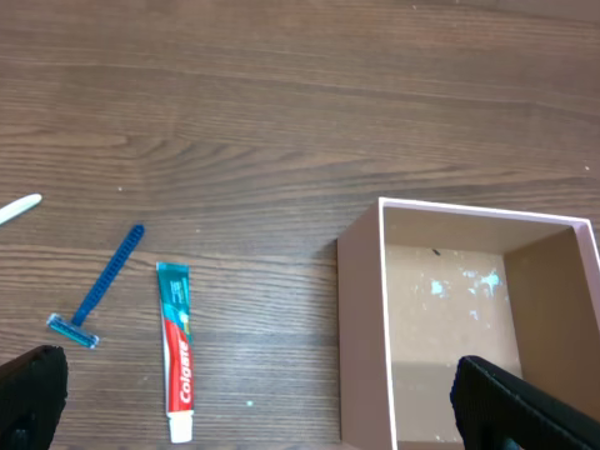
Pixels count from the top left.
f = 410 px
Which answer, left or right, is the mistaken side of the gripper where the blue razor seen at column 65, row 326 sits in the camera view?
Right.

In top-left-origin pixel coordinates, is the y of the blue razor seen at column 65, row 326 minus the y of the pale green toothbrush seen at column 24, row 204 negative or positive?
Positive.

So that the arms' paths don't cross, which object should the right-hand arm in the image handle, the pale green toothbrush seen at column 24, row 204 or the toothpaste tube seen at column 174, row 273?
The toothpaste tube.

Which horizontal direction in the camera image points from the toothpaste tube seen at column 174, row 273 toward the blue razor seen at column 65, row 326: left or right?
Left.

